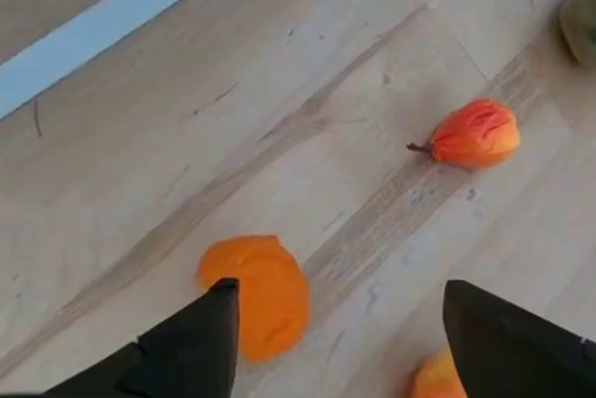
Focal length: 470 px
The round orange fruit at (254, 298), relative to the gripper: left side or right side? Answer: Left
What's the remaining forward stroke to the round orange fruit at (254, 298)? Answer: About 2.5 cm
